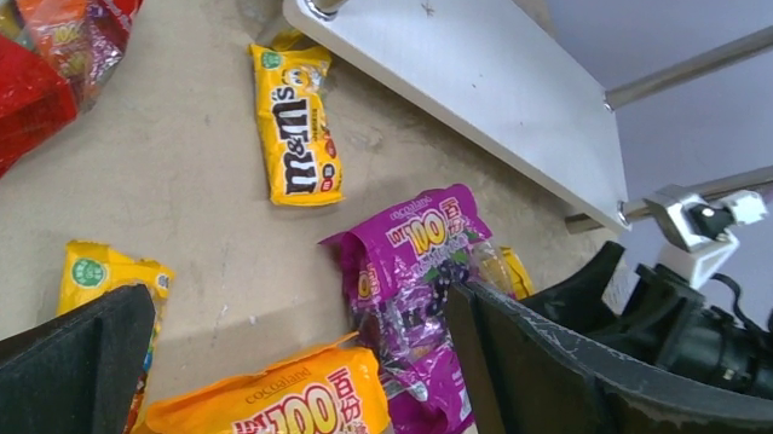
Sliding the green round badge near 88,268 straight sideways in the image until it meets the glossy purple grape-candy pouch, which direction would it travel: right or left?
A. left
B. right
B
The green round badge would linger in the frame longest under a pan in which direction, left or right?
A. left
B. right
A
Would a small leftward shift of the gripper, as seen by the wrist camera, take it away from or toward the glossy purple grape-candy pouch?
A. away from
B. toward
A
With y measured upward from the image's bottom edge, which of the yellow packet near 301,160 or the green round badge comes first when sorting by y ascending?
A. the yellow packet
B. the green round badge
B
